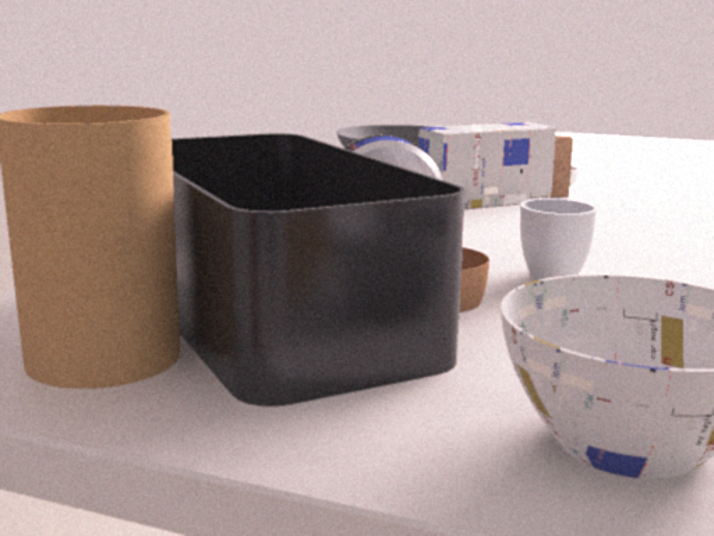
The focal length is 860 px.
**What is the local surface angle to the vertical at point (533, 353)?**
8°

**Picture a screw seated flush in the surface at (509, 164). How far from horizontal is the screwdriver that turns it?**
0°

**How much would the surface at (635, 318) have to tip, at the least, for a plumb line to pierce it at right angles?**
70°

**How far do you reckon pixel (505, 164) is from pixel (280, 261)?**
45.4 cm

